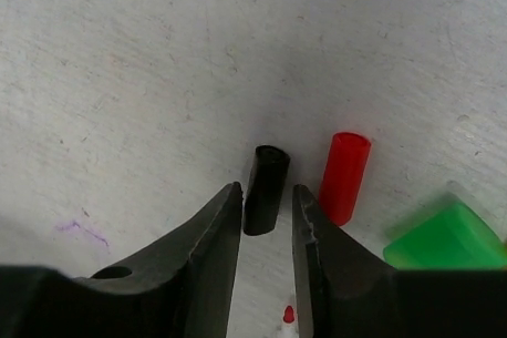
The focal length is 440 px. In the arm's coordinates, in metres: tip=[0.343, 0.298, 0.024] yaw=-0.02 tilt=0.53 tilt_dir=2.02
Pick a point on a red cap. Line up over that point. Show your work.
Red cap: pixel (348, 154)
Going straight down, the gripper lands at: (265, 195)
Gap right in the image ≈ 0.028 m
Gap up in the image ≈ 0.020 m
Image right, in the arm's axes = (cos(yaw), sin(yaw)) = (cos(-0.02), sin(-0.02)) = (1.000, -0.020)
Image up, in the arm's axes = (-sin(yaw), cos(yaw)) = (0.020, 1.000)
Move = gap right * image right + gap up * image up = 0.028 * (1.000, -0.020) + 0.020 * (0.020, 1.000) = (0.028, 0.019) m
New position = tip + move = (0.343, 0.298) + (0.028, 0.019) = (0.371, 0.317) m
Length of the move = sqrt(0.028^2 + 0.019^2) = 0.034 m
Already lined up (within 0.02 m)? 0.034 >= 0.02, so no
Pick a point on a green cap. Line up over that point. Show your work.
Green cap: pixel (454, 239)
Going straight down, the gripper lands at: (265, 195)
Gap right in the image ≈ 0.062 m
Gap up in the image ≈ -0.005 m
Image right, in the arm's axes = (cos(yaw), sin(yaw)) = (cos(-0.02), sin(-0.02)) = (1.000, -0.020)
Image up, in the arm's axes = (-sin(yaw), cos(yaw)) = (0.020, 1.000)
Move = gap right * image right + gap up * image up = 0.062 * (1.000, -0.020) + (-0.005) * (0.020, 1.000) = (0.062, -0.006) m
New position = tip + move = (0.343, 0.298) + (0.062, -0.006) = (0.405, 0.292) m
Length of the move = sqrt(0.062^2 + (-0.006)^2) = 0.062 m
Already lined up (within 0.02 m)? 0.062 >= 0.02, so no
